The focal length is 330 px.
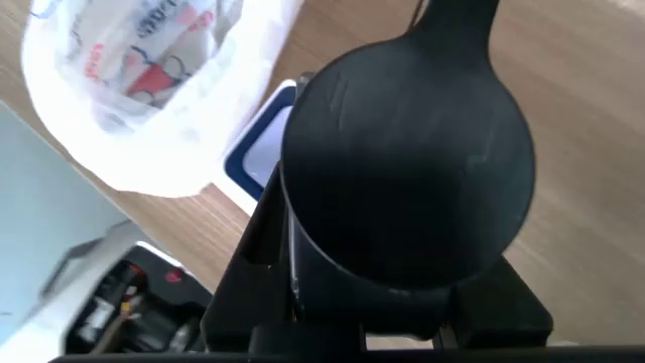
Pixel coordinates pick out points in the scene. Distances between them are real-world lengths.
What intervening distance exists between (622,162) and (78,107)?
47.5cm

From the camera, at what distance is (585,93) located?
1.027 ft

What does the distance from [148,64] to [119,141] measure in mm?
138

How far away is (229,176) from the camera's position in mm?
260

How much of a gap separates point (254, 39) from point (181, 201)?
16.5 centimetres

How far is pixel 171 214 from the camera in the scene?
0.318 meters

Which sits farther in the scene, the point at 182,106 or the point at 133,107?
the point at 133,107

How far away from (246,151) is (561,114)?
11.59 inches

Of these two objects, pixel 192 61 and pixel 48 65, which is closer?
pixel 48 65

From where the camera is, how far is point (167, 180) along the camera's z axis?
0.257 m

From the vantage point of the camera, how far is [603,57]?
0.319 m

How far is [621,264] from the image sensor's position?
0.922 feet

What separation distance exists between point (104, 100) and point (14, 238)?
3.619ft

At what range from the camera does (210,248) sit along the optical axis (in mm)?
309

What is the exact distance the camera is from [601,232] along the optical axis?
0.288 meters

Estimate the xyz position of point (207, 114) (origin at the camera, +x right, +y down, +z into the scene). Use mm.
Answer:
(-90, -50, 254)

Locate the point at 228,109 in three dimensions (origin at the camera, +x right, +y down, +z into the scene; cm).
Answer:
(-7.4, -5.4, 25.6)

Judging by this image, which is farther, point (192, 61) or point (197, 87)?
point (192, 61)

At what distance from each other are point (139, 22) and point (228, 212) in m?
0.227

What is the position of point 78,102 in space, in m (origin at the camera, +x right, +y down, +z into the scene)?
(-0.204, -0.063, 0.270)

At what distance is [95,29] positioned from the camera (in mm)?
327
